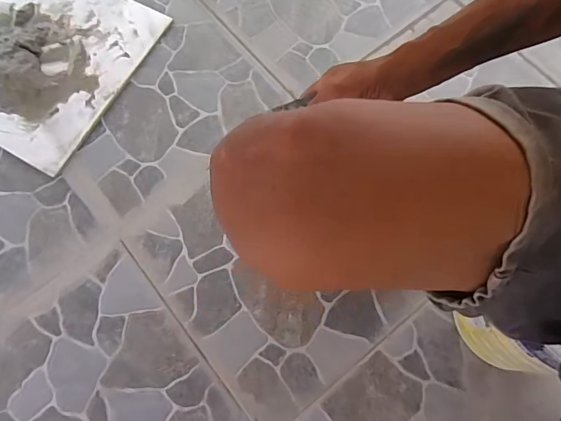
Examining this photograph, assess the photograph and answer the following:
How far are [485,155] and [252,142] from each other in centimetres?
13.3

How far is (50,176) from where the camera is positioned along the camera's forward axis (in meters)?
0.678

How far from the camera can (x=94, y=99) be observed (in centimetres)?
72.6

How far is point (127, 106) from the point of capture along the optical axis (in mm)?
734

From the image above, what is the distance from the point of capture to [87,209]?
2.203 ft

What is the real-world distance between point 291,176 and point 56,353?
585 millimetres

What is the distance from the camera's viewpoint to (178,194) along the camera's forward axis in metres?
0.686

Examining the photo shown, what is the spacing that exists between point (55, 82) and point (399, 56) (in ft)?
2.027

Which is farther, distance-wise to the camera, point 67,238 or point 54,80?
point 54,80

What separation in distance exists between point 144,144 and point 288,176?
0.583 meters

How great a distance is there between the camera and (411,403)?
58.9 cm

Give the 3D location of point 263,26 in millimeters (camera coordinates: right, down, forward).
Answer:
(-37, -361, 804)

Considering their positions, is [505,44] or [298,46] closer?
[505,44]

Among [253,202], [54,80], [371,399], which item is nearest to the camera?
[253,202]

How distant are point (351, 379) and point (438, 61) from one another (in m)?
0.444

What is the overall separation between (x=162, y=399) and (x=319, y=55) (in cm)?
66.2

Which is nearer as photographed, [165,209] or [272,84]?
[165,209]

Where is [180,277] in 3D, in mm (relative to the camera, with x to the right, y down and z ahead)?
(-165, 110, 640)

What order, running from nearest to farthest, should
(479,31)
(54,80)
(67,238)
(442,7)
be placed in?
(479,31), (67,238), (54,80), (442,7)

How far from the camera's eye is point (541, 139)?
23.9cm

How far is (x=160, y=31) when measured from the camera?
2.554ft

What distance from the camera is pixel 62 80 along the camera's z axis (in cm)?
73.0

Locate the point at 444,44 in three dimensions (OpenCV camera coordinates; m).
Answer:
(0.162, -0.165, 0.420)
